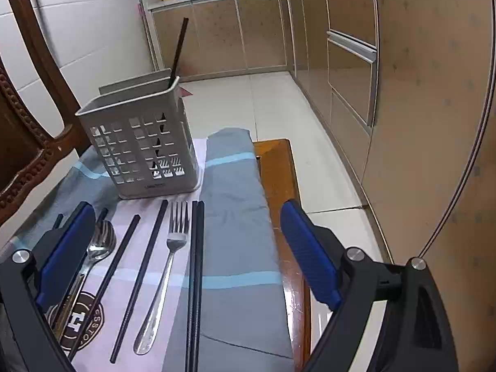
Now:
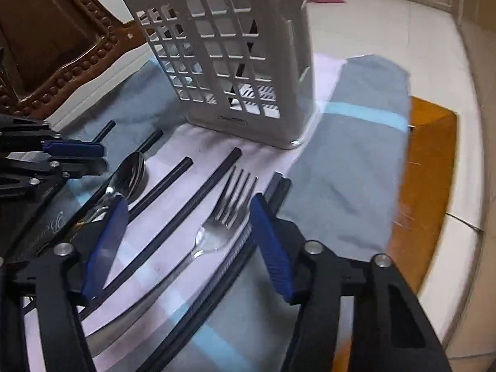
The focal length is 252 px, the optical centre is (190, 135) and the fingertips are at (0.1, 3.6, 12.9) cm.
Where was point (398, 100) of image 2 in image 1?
[246, 146]
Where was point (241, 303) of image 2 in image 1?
[213, 257]
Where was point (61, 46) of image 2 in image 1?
[14, 155]
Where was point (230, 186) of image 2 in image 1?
[174, 213]
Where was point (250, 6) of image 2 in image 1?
[164, 118]
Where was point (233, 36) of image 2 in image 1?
[155, 135]
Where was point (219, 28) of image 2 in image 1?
[147, 132]
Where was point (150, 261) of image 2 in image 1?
[148, 270]
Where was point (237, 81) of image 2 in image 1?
[158, 160]
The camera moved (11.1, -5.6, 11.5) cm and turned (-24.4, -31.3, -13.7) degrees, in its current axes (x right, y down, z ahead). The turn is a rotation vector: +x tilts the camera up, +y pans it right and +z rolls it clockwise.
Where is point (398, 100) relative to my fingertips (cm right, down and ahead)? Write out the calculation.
Match in image 1: (246, 146)
Lens distortion: too large to triangulate
Estimated depth ≈ 16.3 cm
Right of the camera ≈ 18.3 cm
Down from the camera ≈ -3.0 cm
Offset = (right, down, depth) − fingertips = (18.3, -3.0, 16.3) − (0.1, 3.6, 12.9) = (18.2, -6.6, 3.4) cm
Between the fingers? no
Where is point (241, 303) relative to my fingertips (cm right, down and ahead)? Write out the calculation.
Match in image 1: (213, 257)
Lens distortion: too large to triangulate
Estimated depth ≈ 12.3 cm
Right of the camera ≈ 3.0 cm
Down from the camera ≈ 10.0 cm
Offset = (right, down, depth) − fingertips = (3.0, 10.0, 12.3) − (0.1, 3.6, 12.9) = (2.9, 6.4, -0.6) cm
Between the fingers? no
